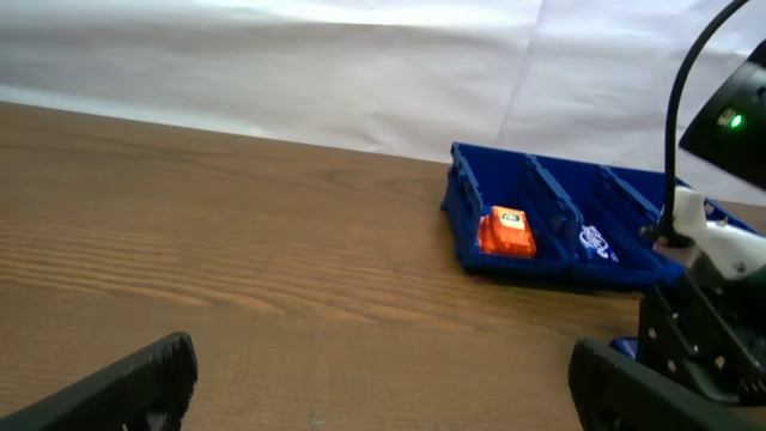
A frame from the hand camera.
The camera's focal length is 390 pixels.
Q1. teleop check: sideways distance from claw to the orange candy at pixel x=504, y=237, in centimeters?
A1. right: 11.1

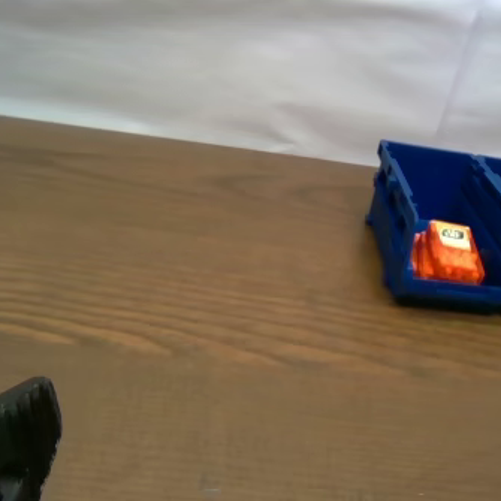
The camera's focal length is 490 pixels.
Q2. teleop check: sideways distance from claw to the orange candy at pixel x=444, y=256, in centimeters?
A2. right: 11.1

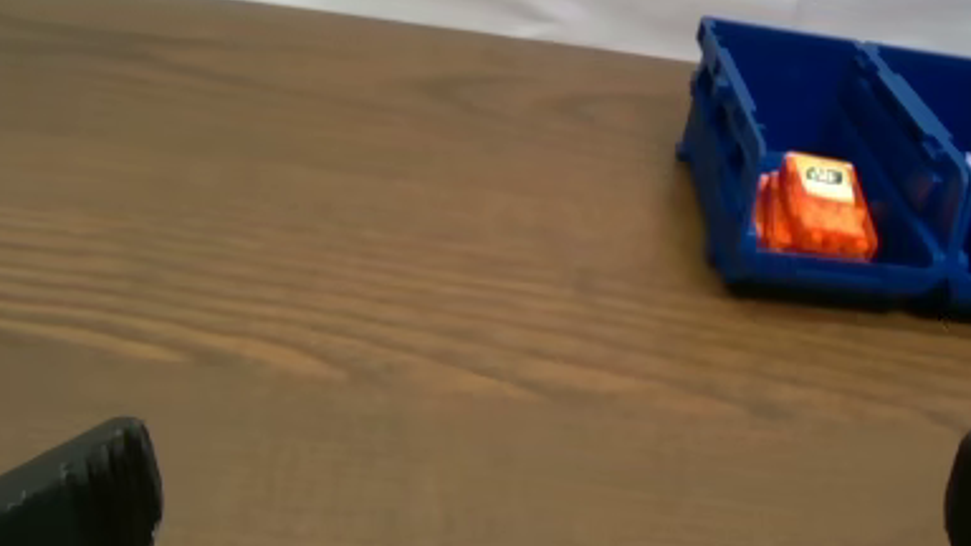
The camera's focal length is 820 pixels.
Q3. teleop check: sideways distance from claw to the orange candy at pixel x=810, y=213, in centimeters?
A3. right: 11.1

